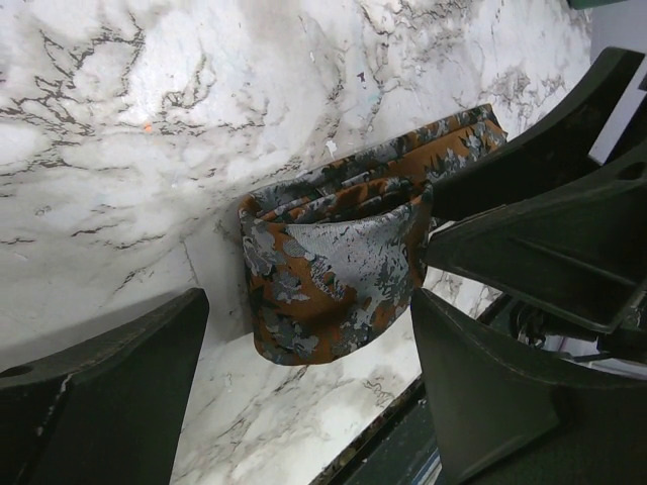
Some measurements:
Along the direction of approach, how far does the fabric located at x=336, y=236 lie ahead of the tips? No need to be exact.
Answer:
It's 0.01 m.
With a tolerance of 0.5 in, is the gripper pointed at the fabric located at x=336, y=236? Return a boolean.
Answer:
false
